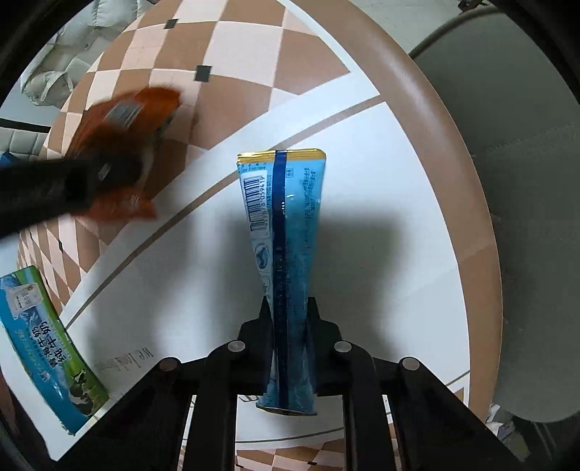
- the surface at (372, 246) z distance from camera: 11 centimeters
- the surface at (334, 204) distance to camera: 11 centimeters
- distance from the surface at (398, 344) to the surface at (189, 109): 20 centimeters
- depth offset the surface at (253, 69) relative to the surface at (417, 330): -2 centimeters
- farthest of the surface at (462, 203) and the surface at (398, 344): the surface at (398, 344)
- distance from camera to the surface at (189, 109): 11 centimeters
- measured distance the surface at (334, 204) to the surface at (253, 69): 9 centimeters
